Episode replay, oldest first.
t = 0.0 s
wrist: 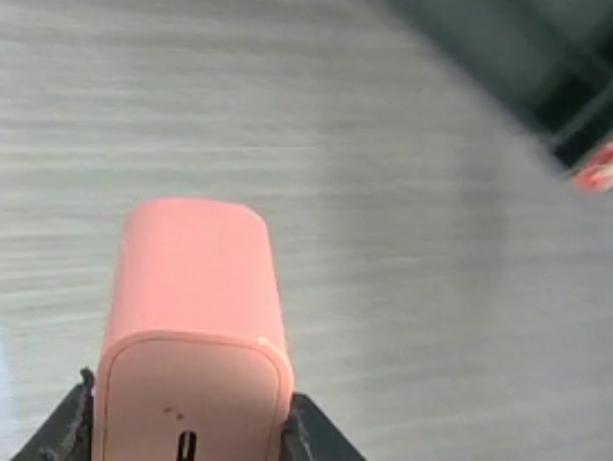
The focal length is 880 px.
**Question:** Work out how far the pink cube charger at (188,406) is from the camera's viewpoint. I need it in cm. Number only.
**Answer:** 12.2

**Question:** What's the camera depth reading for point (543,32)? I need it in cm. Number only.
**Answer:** 24.5

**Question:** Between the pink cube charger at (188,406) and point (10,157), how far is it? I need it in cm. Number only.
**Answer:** 21.7

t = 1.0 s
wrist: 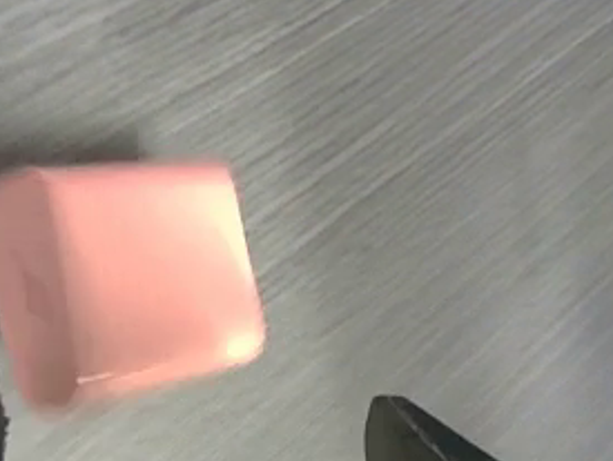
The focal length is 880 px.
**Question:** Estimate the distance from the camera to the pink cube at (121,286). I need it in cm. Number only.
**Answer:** 15.2

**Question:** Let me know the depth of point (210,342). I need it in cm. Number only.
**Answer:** 16.6

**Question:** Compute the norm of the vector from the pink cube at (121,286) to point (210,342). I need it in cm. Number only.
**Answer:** 2.3

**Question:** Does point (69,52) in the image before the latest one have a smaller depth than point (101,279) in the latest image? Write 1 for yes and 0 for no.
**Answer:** 0

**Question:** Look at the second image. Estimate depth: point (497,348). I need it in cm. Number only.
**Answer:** 31.2

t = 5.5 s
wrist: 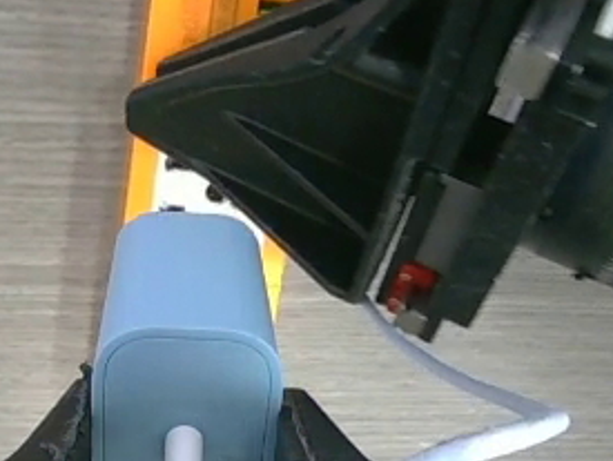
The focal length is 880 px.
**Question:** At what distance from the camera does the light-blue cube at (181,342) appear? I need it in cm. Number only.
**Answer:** 12.3

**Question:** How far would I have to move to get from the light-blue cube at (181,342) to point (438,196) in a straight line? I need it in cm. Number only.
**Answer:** 7.1

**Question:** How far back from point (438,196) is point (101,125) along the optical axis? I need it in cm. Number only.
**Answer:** 9.8

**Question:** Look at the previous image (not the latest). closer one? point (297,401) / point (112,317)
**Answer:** point (112,317)

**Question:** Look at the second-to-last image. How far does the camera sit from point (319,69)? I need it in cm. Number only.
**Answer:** 21.6

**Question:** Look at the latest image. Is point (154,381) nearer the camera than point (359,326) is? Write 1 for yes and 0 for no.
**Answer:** 1

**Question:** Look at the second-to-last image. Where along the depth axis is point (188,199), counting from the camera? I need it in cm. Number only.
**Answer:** 16.1

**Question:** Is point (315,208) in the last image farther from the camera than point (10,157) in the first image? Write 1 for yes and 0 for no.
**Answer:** 0

